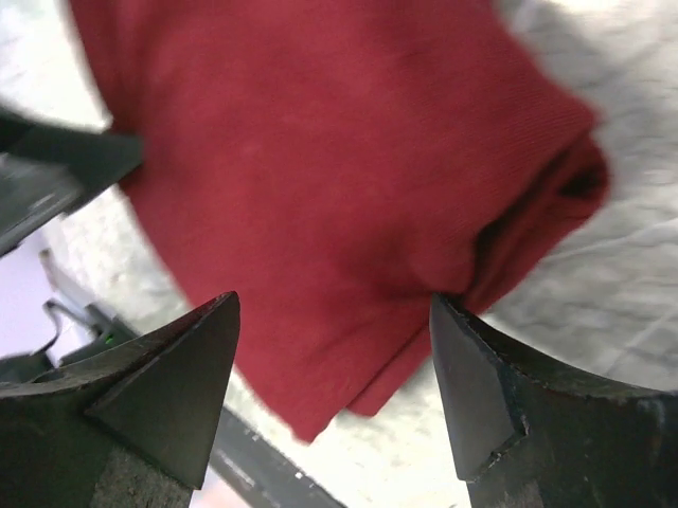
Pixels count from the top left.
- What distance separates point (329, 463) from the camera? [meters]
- 0.274 meters.
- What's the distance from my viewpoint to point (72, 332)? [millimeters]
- 661 millimeters.
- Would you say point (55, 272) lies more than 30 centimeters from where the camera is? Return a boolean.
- True
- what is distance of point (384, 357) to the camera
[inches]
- 6.7 inches.
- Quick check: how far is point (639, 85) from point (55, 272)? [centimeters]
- 77.4 centimeters.
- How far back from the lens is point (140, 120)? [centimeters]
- 23.7 centimeters.
